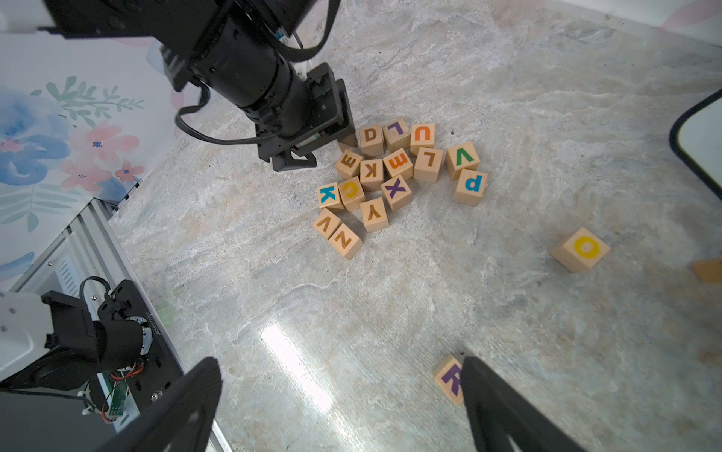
If one arm comes in from the left edge of the photo and another from the right, which arm is farther from the wooden block located at (580, 250), right or left? -> Left
Suppose a fan blew on the wooden block located at (580, 250) from the side that faces the centre of the picture. Which way would it get pushed, left or right? -> Right
If this photo were flipped upside down, would the wooden block located at (580, 250) appear above the light-wood letter block located at (430, 159)? -> Yes
From the camera's view, which way should the gripper move to reach the light-wood letter block located at (430, 159): right or left? -> Right
